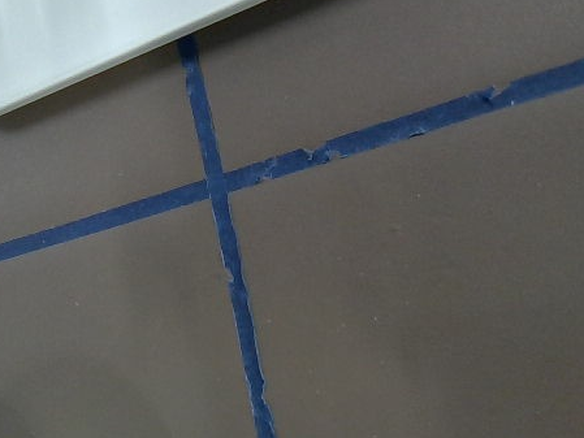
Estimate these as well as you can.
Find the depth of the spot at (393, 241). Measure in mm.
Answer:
263 millimeters
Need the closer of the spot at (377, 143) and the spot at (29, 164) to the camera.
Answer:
The spot at (377, 143)
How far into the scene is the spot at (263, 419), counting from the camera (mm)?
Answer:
282 millimeters
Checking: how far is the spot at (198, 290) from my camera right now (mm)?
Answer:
298 millimeters
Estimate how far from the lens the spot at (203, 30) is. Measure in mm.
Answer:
303 millimeters
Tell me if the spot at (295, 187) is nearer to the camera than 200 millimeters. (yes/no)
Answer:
No
